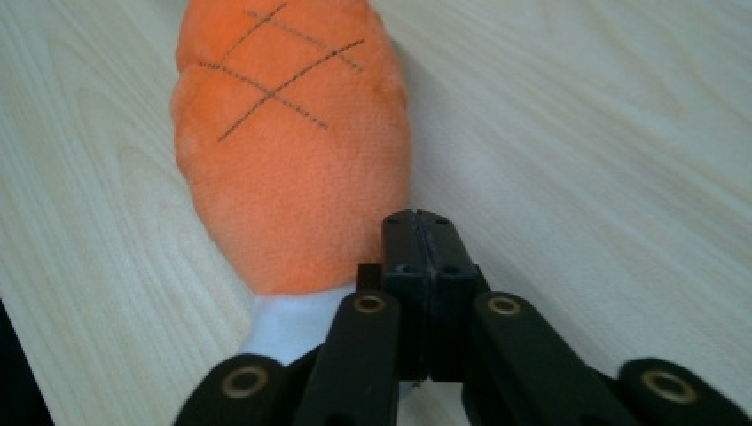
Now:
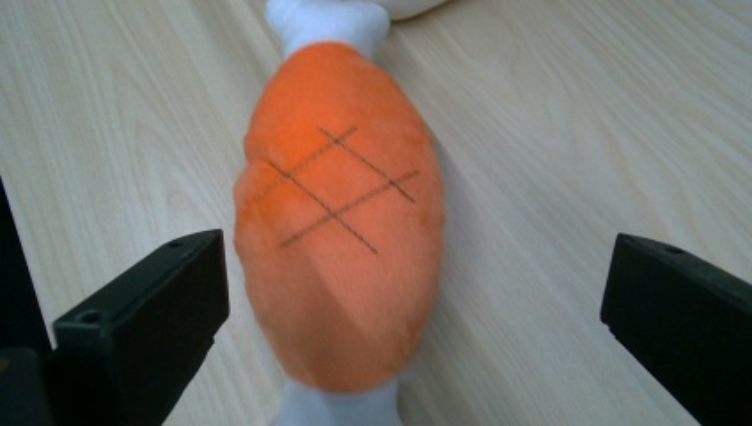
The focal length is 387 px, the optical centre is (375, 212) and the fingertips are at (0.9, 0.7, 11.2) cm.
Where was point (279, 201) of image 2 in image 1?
[210, 94]
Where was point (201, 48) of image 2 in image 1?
[136, 4]
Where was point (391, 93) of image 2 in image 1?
out of view
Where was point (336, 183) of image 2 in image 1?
[269, 61]
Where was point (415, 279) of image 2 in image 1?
[376, 152]
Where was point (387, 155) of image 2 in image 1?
[324, 26]
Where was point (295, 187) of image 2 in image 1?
[225, 75]
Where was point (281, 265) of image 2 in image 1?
[221, 161]
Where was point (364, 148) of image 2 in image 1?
[297, 21]
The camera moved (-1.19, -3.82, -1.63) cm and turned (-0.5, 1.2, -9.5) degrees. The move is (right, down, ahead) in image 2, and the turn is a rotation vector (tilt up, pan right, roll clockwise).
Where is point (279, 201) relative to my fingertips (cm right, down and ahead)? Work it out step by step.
Match in image 1: (210, 94)
Lens distortion: small
With the camera's turn undone = (210, 94) rotated by (0.5, -1.2, 9.5) degrees = (222, 63)
Disparity in y = 63 − 201 = -138 px
Pixels from centre = 63 − 212 = -149 px
Depth = (focal length × move down − pixels from centre × move ahead) / disparity = (387 × (-3.82) − (-149) × (-1.63)) / (-138) = (-1478.34 − 242.87) / (-138) = -1721.21 / (-138) = 12.5 cm
Right of the camera = (x − centre x) × depth / focal length = (279 − 375) × 12.5 / 387 = -3.1 cm
Down from the camera = (y − centre y) × depth / focal length = (201 − 212) × 12.5 / 387 = -0.4 cm
Offset = (right, down, depth) − fingertips = (-3.1, -0.4, 12.5) − (0.9, 0.7, 11.2) = (-4.0, -1.1, 1.3) cm
Between the fingers? no
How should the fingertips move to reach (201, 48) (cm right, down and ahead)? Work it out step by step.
Match in image 1: (136, 4)
Lens distortion: small
With the camera's turn undone = (136, 4) rotated by (0.5, -1.2, 9.5) degrees = (162, -41)
Disparity in y = -41 − 48 = -89 px
Pixels from centre = -41 − 212 = -253 px
Depth = (focal length × move down − pixels from centre × move ahead) / disparity = (387 × (-3.82) − (-253) × (-1.63)) / (-89) = (-1478.34 − 412.39) / (-89) = -1890.73 / (-89) = 21.2 cm
Right of the camera = (x − centre x) × depth / focal length = (201 − 375) × 21.2 / 387 = -9.5 cm
Down from the camera = (y − centre y) × depth / focal length = (48 − 212) × 21.2 / 387 = -9.0 cm
Offset = (right, down, depth) − fingertips = (-9.5, -9.0, 21.2) − (0.9, 0.7, 11.2) = (-10.4, -9.7, 10.0) cm
Between the fingers? no
